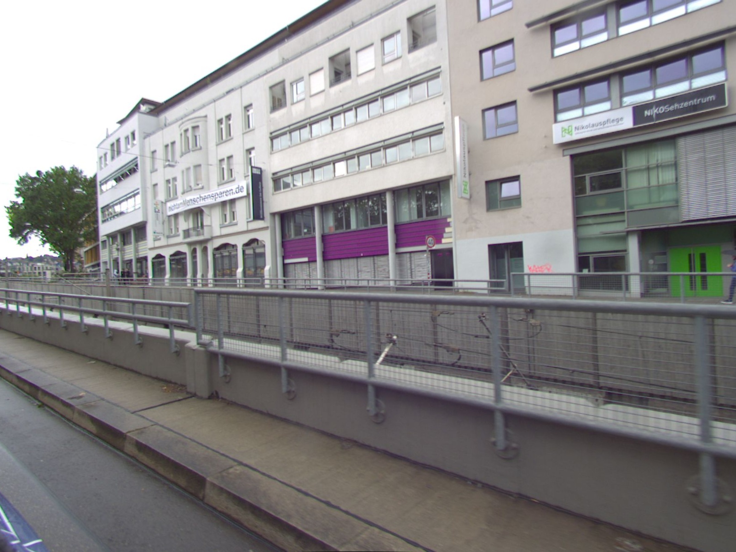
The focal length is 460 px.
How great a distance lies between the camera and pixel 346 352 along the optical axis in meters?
14.7

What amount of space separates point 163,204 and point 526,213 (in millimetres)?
36851

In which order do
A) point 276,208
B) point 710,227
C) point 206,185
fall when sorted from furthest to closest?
point 206,185
point 276,208
point 710,227

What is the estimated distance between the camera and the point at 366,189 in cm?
2874

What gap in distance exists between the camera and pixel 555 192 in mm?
21754

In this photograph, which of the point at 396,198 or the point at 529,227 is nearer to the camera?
the point at 529,227

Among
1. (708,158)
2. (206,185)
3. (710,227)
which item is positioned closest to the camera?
(708,158)

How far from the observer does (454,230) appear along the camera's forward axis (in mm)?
25236

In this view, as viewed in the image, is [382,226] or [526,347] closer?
[526,347]

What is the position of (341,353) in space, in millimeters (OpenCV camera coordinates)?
(-872, 2447, 14807)

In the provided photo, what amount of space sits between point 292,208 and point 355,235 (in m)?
5.88

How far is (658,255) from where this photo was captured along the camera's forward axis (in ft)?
68.3

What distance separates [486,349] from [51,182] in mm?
81982

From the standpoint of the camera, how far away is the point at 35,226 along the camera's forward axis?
68.4 meters

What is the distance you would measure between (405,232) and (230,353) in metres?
13.6

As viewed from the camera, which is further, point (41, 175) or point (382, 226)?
point (41, 175)

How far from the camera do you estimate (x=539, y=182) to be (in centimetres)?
2219

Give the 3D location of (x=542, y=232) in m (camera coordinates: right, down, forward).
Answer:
(8.35, -2.00, 22.14)

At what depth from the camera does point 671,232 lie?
20.5 meters

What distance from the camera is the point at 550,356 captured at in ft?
34.4

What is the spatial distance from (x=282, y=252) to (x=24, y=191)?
64408 mm

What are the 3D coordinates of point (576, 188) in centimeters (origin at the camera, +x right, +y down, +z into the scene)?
(972, -396, 2162)

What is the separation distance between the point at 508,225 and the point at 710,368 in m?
15.2
